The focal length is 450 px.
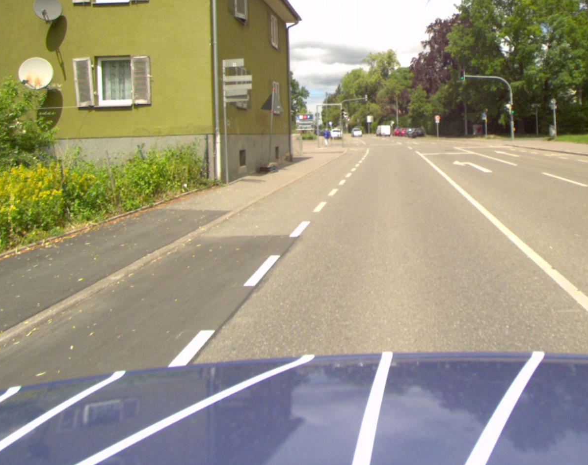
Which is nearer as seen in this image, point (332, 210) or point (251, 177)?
point (332, 210)

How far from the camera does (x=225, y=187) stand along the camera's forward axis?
13235 mm

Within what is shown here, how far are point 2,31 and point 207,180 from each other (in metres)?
6.74

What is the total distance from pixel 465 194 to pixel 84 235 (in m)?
7.43

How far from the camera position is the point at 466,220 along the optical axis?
7.45 m

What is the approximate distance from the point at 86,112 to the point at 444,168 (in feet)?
37.8

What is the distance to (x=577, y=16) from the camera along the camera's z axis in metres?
37.3

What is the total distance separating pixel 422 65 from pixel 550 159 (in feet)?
175

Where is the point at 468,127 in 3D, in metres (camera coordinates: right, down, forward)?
(22.08, -12.73, 52.49)

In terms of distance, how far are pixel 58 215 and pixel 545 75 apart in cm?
4194

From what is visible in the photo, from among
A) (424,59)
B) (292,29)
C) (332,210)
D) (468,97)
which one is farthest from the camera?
(424,59)

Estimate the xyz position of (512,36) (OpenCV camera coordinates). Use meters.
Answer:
(22.93, -20.19, 40.98)

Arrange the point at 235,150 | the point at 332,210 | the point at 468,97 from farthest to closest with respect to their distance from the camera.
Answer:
the point at 468,97, the point at 235,150, the point at 332,210

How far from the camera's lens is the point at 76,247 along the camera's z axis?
7.39m

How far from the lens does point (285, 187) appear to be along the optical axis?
13128mm

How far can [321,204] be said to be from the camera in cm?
1003

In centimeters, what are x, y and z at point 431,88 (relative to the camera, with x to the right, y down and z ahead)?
(2167, -2234, 6571)

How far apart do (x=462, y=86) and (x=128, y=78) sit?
42517 mm

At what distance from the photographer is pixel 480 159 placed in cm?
1868

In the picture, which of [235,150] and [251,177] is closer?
[235,150]

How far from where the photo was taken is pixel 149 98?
12325 millimetres

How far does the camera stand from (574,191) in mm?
9428

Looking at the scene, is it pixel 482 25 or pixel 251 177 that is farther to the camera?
pixel 482 25
